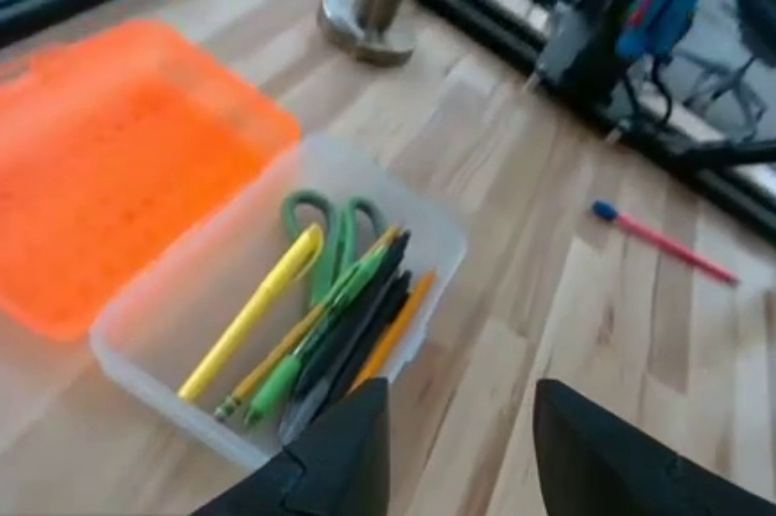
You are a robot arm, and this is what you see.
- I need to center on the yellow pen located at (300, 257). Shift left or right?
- Easy: left.
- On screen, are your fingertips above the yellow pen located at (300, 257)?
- No.
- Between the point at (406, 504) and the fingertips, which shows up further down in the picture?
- The point at (406, 504) is further down in the picture.
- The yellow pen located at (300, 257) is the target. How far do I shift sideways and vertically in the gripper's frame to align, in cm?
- You'd move 8.2cm to the left and 3.4cm down.
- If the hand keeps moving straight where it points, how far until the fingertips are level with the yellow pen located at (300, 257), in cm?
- 24.3cm ahead.
